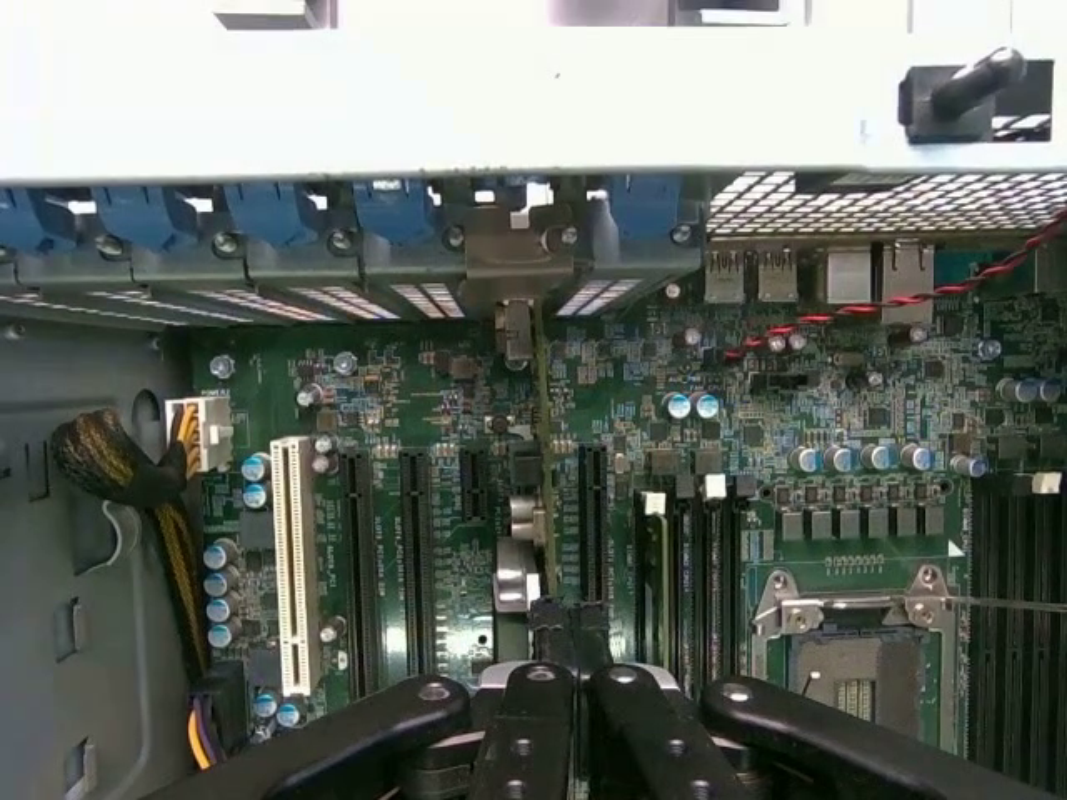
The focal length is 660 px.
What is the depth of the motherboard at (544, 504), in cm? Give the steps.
Physical size ≈ 27.5 cm
Edges: (203, 498), (974, 512)
Size in the image = √((974 − 203)² + (512 − 498)²) = 771 px
Depth = focal length × physical size / size in the image = 660 × 27.5 / 771 = 23.5 cm
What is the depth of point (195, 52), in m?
0.074
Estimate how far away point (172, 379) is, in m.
0.221
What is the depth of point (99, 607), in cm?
18.0
